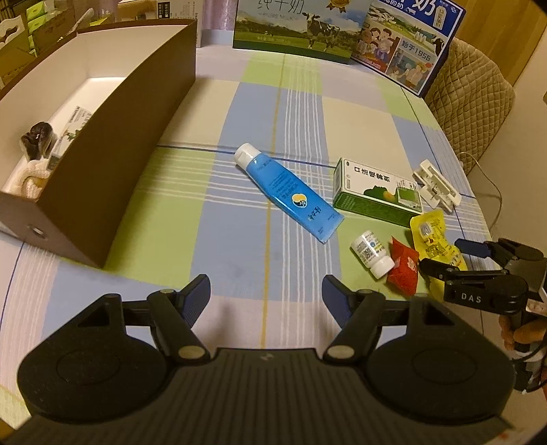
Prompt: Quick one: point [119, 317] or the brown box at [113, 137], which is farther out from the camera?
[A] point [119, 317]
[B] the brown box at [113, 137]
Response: [B]

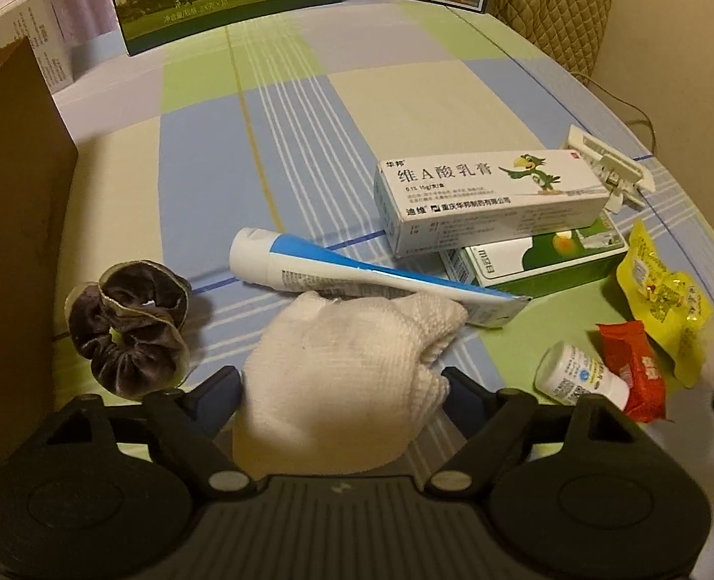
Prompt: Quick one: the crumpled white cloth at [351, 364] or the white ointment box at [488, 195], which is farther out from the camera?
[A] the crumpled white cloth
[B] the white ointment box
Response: [B]

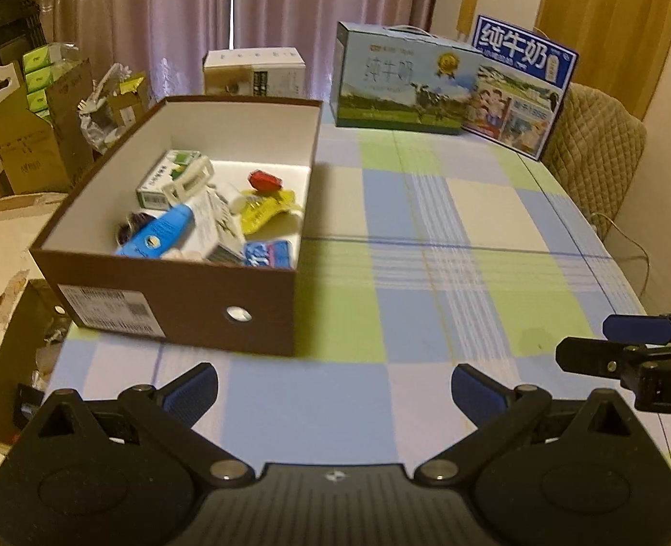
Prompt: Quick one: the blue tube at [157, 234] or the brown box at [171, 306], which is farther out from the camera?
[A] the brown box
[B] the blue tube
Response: [B]

